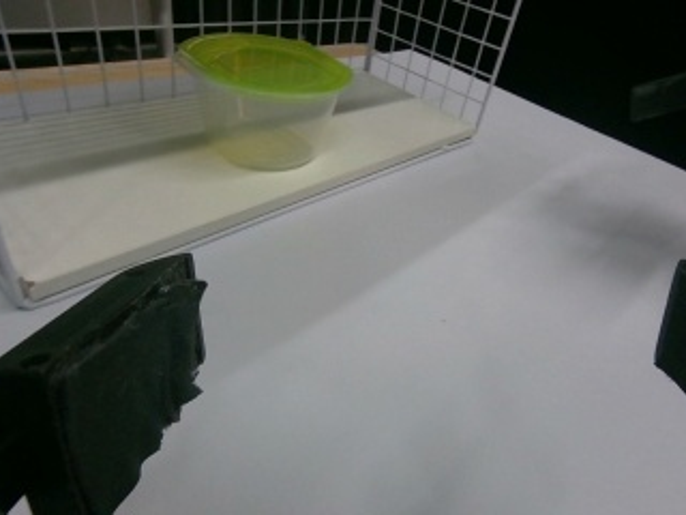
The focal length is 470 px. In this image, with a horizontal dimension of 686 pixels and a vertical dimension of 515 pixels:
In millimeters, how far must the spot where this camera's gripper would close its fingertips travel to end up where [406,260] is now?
184

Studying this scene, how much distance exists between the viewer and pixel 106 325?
66mm

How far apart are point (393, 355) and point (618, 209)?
293mm

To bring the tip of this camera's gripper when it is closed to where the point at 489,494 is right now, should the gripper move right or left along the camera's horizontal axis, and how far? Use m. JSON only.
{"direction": "right", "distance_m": 0.039}

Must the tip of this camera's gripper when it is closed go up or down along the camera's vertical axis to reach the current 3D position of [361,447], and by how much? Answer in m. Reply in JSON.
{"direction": "down", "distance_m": 0.071}

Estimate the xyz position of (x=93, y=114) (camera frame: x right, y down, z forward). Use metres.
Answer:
(-0.175, -0.101, 0.345)

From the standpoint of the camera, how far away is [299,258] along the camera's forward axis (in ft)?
0.919

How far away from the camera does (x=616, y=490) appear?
19.0cm

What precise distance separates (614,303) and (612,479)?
133 mm

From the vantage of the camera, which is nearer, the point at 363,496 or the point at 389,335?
the point at 363,496

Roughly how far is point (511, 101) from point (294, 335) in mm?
484

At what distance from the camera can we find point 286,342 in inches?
9.05

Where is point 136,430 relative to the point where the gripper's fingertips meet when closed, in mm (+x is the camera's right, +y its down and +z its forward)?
(-51, 18, -41)

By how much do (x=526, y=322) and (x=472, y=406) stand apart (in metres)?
0.076

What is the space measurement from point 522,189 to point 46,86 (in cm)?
40.8

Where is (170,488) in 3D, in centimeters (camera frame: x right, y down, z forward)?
(-6.1, 8.2, 17.0)

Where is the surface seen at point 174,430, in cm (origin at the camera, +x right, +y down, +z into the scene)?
(-6.5, 6.7, 18.7)

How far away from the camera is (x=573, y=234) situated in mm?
353

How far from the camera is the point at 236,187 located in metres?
0.304

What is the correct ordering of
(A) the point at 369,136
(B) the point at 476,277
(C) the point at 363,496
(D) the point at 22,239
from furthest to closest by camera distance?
(A) the point at 369,136 → (B) the point at 476,277 → (D) the point at 22,239 → (C) the point at 363,496

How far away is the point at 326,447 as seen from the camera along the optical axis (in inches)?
7.47

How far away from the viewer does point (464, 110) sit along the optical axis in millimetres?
512

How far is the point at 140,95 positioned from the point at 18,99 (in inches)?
3.06

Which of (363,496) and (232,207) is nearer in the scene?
(363,496)

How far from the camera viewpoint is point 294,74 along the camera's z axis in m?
0.313

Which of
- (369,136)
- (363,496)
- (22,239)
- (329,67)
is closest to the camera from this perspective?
(363,496)

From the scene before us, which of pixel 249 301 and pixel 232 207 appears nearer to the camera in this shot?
pixel 249 301
